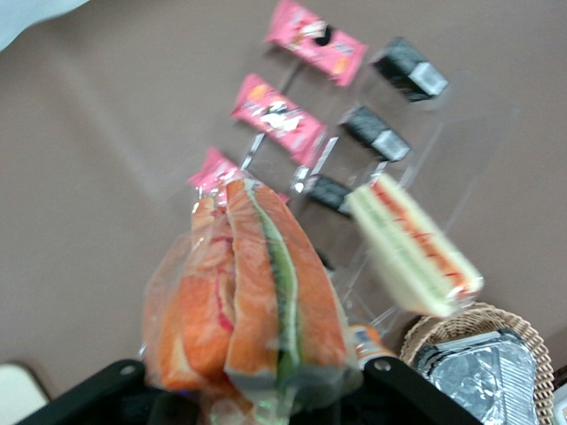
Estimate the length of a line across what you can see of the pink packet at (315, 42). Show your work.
Physical size ≈ 12.6 cm
Endpoints: (273, 17), (358, 69)
Size in pixels = √((358 − 273)² + (69 − 17)²) = 100 px
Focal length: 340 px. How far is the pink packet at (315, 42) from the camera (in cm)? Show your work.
Distance = focal length × physical size ÷ size in pixels = 340 × 12.6 ÷ 100 = 42.8 cm
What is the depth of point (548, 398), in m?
0.505
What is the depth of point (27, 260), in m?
0.491
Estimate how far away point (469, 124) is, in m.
0.514
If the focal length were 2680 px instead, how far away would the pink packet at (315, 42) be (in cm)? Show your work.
Distance = focal length × physical size ÷ size in pixels = 2680 × 12.6 ÷ 100 = 337.7 cm
